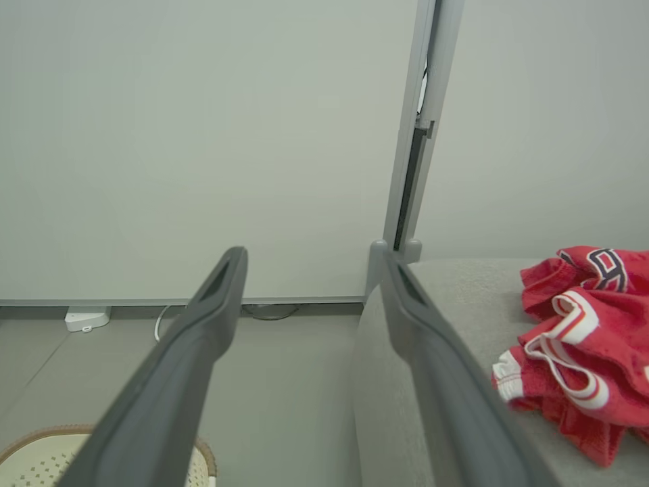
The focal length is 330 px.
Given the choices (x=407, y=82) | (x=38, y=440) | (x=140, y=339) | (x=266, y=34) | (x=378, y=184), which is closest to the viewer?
(x=38, y=440)

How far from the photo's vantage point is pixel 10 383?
636 mm

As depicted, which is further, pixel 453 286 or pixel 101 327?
pixel 101 327

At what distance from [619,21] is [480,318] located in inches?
24.32

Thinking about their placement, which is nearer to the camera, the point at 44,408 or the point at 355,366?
the point at 355,366

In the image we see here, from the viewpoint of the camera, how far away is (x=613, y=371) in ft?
0.695

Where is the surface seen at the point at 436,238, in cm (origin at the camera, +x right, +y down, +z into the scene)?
(25.6, -1.3, 76.3)

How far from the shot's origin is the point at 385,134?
63.2 cm

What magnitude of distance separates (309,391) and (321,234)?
329 mm

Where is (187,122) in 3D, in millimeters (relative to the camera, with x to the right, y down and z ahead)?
(-248, -220, 585)

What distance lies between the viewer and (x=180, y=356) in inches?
2.68

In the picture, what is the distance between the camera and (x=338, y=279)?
0.793 m

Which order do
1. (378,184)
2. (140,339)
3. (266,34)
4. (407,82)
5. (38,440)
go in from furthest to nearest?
(140,339) → (378,184) → (407,82) → (266,34) → (38,440)

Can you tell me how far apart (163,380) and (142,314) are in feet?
2.986

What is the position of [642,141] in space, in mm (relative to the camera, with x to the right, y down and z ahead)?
(664, -214, 671)

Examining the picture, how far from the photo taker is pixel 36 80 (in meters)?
0.526

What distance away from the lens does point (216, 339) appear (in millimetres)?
82

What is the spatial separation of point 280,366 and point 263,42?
63.6cm

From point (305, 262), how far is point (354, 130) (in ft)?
1.009

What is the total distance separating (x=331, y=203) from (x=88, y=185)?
48.4 centimetres

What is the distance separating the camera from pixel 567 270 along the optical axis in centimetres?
30.9

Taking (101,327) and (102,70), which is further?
(101,327)

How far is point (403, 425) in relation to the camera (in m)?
0.311
